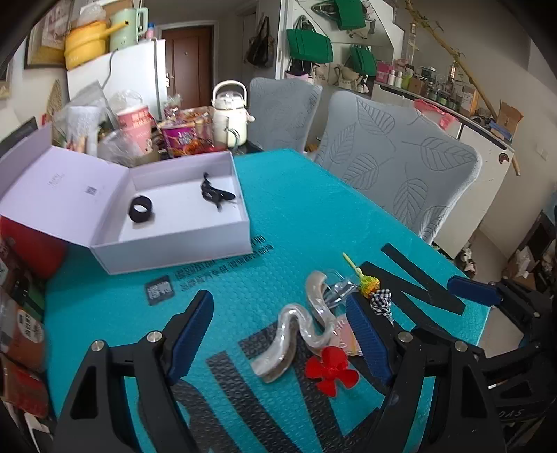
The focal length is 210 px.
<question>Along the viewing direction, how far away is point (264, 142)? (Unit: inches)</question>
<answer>~33.2 in</answer>
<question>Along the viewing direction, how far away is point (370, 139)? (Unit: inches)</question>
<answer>~19.0 in</answer>
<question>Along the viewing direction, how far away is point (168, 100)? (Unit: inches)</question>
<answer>~25.1 in</answer>
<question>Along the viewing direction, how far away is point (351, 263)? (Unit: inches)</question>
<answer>~11.0 in</answer>
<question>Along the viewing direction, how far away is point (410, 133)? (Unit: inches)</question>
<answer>~16.5 in</answer>
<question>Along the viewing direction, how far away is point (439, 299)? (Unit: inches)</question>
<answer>~9.1 in</answer>
